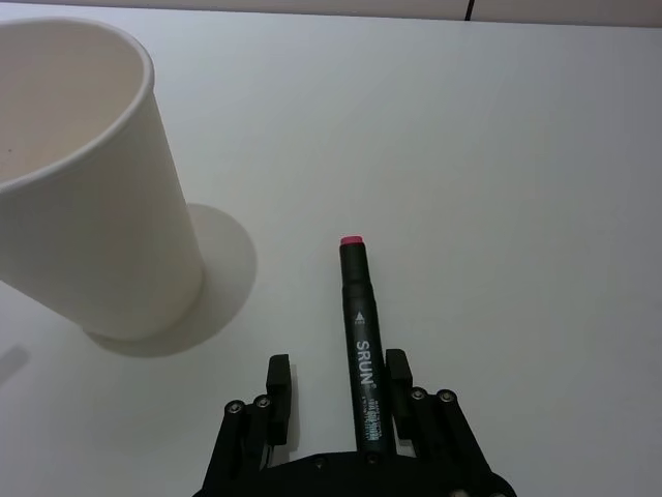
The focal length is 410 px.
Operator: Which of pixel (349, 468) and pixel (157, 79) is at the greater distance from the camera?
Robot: pixel (157, 79)
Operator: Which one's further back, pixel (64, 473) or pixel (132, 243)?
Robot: pixel (64, 473)
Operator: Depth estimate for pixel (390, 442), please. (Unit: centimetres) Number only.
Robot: 15.6
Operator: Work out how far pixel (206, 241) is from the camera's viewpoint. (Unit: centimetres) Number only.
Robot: 24.0
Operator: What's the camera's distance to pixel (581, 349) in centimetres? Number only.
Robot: 20.2
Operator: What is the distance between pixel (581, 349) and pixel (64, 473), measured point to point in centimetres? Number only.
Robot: 24.7
